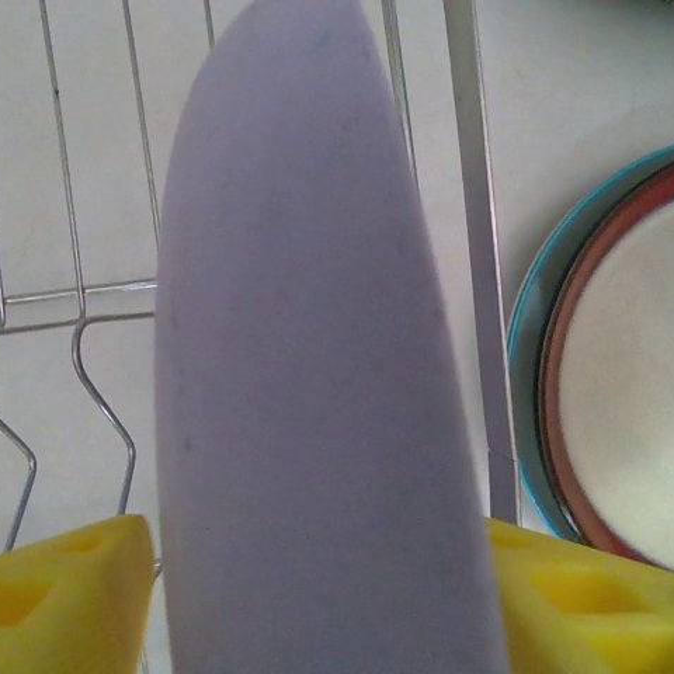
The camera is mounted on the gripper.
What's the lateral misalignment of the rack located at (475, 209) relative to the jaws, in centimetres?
right: 8 centimetres
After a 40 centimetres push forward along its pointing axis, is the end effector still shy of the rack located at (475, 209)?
no
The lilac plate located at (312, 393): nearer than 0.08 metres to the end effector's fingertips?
yes
